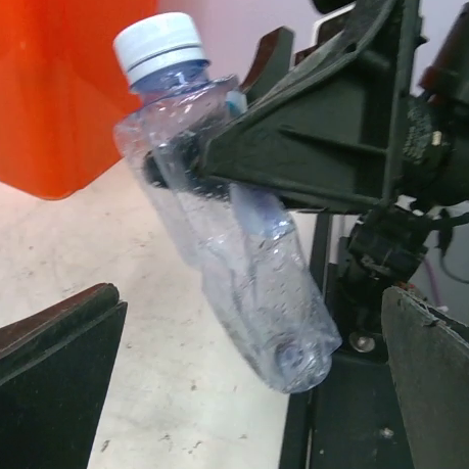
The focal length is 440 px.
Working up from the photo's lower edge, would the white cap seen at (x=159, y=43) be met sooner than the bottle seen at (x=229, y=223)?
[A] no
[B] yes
A
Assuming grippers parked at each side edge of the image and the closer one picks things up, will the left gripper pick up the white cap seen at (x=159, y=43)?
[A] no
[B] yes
B
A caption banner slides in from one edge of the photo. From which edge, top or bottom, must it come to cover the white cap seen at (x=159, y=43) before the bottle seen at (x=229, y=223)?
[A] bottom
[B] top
B
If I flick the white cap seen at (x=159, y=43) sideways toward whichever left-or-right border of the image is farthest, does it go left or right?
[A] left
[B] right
B
